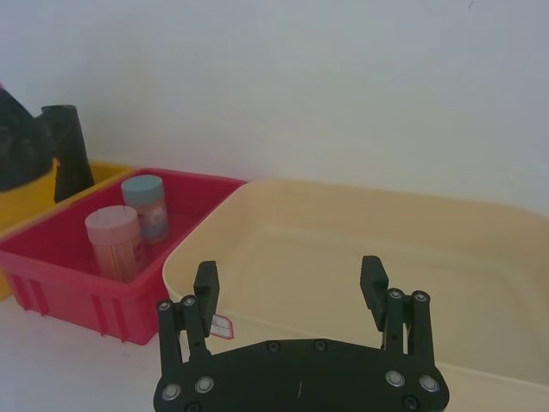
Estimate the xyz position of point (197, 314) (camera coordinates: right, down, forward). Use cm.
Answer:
(-3.3, 4.6, 14.4)

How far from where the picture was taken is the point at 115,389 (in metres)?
0.270

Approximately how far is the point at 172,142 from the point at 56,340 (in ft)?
0.924

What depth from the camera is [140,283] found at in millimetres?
270

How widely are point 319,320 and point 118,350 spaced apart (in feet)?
0.613

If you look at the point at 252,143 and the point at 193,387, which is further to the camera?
the point at 252,143

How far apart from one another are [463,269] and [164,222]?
0.370 m

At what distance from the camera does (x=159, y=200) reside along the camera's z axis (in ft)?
1.378

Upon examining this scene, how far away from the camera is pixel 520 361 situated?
294 millimetres

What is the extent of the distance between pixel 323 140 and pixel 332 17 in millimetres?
133

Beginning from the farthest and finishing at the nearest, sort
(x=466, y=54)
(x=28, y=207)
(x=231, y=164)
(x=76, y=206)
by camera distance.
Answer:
(x=28, y=207) → (x=231, y=164) → (x=76, y=206) → (x=466, y=54)

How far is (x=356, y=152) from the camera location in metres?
0.411

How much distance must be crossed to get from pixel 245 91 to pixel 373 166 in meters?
0.182

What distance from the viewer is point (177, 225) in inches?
18.82

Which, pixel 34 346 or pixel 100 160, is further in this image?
pixel 100 160

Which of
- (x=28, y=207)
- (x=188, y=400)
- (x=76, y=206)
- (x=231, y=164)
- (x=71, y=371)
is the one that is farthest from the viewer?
(x=28, y=207)

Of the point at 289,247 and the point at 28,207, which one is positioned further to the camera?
the point at 28,207

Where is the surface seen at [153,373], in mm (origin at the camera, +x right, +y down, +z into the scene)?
(-101, 140, 282)

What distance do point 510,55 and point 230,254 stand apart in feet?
1.146

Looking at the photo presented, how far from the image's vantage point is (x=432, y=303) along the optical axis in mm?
349

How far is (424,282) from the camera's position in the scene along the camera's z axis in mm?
377

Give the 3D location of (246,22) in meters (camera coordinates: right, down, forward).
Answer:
(-0.032, -0.208, 0.382)

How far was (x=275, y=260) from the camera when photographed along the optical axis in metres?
0.410
